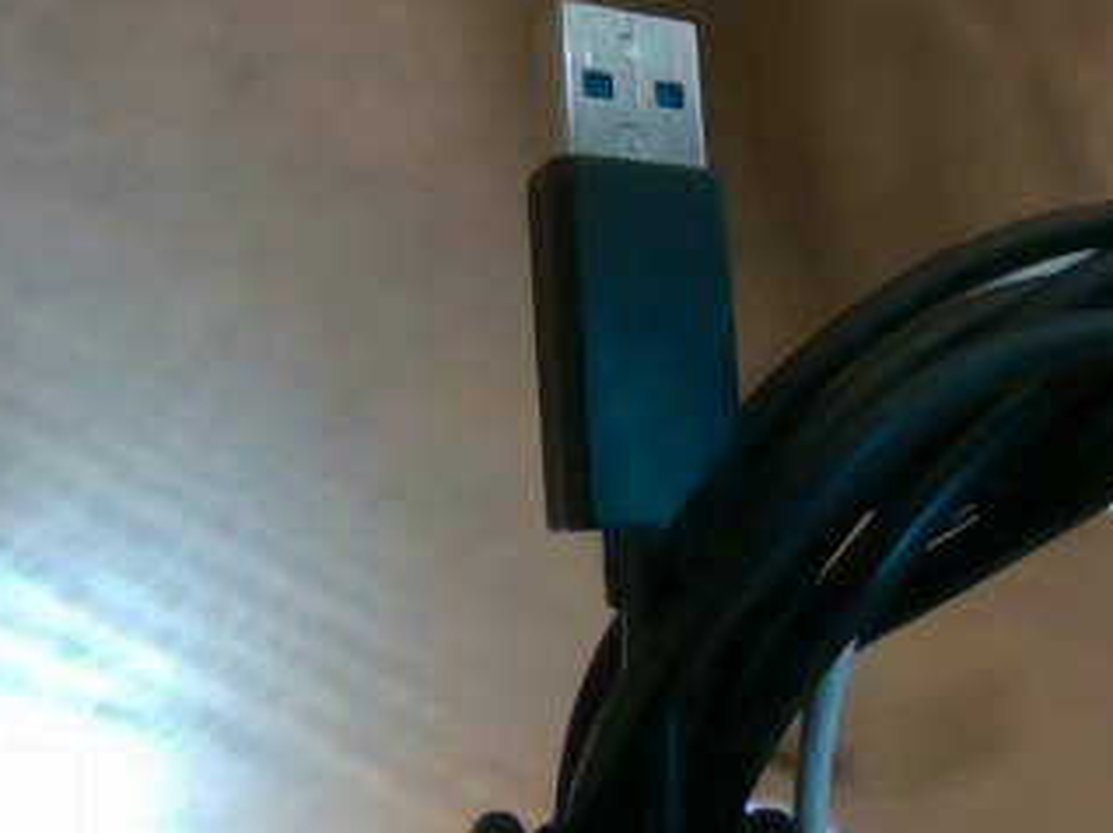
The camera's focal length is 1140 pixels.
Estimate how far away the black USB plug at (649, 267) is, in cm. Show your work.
Actual size ≈ 1.7 cm
Edge pixels: (532, 274), (724, 263)
Size in the image = √((724 − 532)² + (274 − 263)²) = 192 px
Depth = focal length × actual size ÷ size in the image = 1140 × 1.7 ÷ 192 = 10.1 cm
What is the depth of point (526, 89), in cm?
19.5
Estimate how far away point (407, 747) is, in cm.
22.8
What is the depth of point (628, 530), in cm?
9.4
